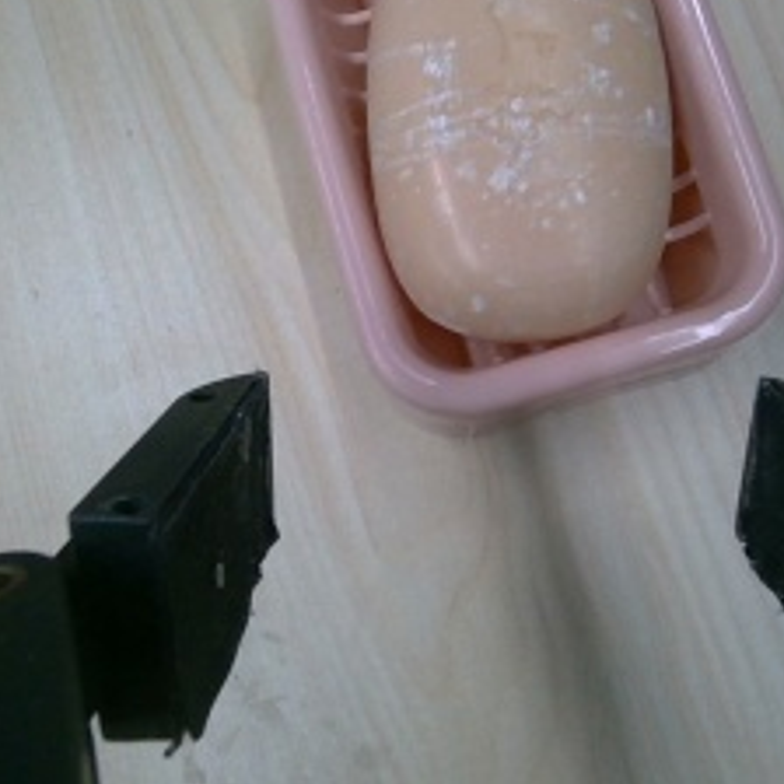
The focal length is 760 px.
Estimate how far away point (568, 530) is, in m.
0.167
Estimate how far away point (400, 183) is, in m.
0.137
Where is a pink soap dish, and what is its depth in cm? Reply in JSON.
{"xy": [467, 379], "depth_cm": 13.7}
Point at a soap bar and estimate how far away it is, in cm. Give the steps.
Pixel: (519, 92)
Endpoints: (369, 145), (670, 145)
Apparent size = 670 - 369 = 301 px
True size ~ 5.5 cm
Depth = focal length * true size / apparent size = 760 * 5.5 / 301 = 13.9 cm
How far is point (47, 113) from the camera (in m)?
0.189
